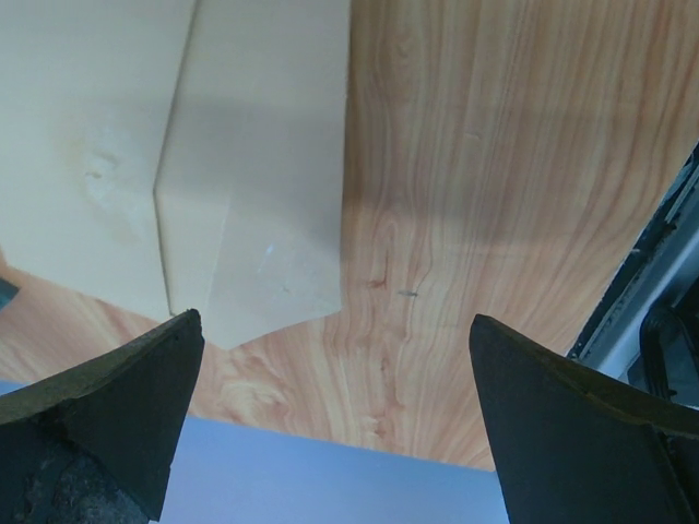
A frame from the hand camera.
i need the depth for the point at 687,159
roughly 5.3 inches
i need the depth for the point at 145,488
roughly 4.1 inches
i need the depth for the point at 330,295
roughly 8.3 inches
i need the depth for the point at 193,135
roughly 6.2 inches
